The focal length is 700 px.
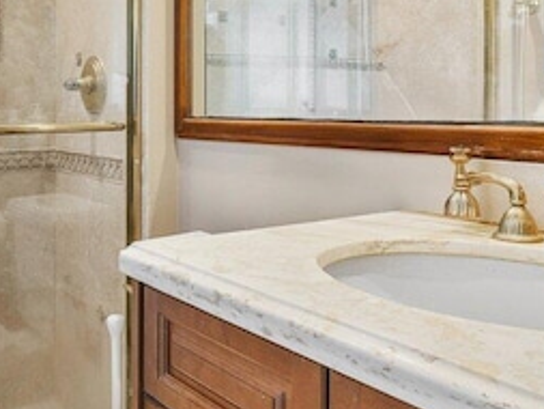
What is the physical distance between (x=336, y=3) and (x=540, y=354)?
90cm

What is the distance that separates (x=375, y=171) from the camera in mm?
1193

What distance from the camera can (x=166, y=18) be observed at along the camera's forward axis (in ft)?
5.23

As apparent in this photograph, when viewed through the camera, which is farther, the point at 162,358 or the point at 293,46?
the point at 293,46

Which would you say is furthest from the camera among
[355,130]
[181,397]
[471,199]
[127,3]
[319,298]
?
[127,3]

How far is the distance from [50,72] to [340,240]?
0.98 meters

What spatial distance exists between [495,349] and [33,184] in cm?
132

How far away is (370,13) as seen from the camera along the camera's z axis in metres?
1.21

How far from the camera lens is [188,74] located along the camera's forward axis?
1.59 metres

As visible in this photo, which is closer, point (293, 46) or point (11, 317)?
point (293, 46)

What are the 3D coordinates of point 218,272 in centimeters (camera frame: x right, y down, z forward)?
(-6, 7, 73)

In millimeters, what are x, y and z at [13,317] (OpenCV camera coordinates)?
(-623, 269, 1647)

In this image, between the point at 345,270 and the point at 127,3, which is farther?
the point at 127,3

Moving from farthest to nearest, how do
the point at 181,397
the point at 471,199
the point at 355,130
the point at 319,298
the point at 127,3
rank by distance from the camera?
the point at 127,3
the point at 355,130
the point at 471,199
the point at 181,397
the point at 319,298

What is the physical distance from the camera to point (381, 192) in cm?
119

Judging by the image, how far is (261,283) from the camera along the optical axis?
27.4 inches

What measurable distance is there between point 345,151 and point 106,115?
2.20ft

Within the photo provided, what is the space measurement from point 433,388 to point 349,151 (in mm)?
768

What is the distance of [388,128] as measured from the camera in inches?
45.7

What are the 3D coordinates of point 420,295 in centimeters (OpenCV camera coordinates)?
(19, 11, 94)

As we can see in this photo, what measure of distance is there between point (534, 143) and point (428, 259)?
22cm

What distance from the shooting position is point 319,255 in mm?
838

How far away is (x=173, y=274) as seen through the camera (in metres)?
0.75
